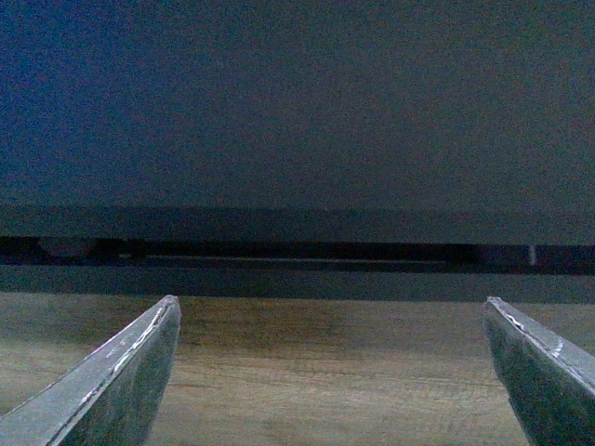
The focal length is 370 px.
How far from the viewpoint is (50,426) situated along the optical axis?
5.9 cm

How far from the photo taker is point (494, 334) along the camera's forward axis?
9.7cm

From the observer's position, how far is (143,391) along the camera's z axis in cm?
8.3

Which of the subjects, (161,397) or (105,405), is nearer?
(105,405)

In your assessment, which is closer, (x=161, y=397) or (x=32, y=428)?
(x=32, y=428)

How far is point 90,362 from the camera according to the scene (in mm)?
73

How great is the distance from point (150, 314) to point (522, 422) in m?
0.092

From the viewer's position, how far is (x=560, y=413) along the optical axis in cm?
7.6

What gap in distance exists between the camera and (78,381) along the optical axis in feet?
0.224

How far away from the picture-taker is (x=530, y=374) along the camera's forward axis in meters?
0.083

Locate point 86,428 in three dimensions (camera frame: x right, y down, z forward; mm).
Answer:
(-37, 35, 64)

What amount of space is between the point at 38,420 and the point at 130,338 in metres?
0.022

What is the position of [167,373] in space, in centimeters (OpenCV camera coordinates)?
(-3.3, 3.8, 9.4)

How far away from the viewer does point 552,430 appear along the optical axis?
78 mm

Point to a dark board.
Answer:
[297,111]

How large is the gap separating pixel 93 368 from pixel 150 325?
15mm
